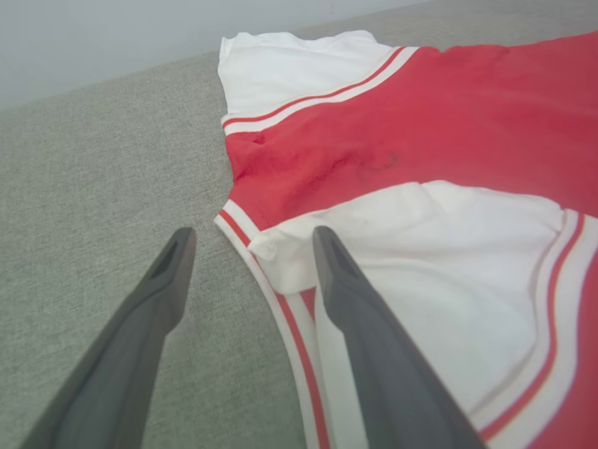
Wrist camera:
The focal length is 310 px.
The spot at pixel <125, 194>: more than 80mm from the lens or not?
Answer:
Yes.
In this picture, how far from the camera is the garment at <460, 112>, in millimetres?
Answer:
211mm.
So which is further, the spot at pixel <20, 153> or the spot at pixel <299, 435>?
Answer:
The spot at pixel <20, 153>.
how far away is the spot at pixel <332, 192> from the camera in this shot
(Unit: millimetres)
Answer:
172mm.
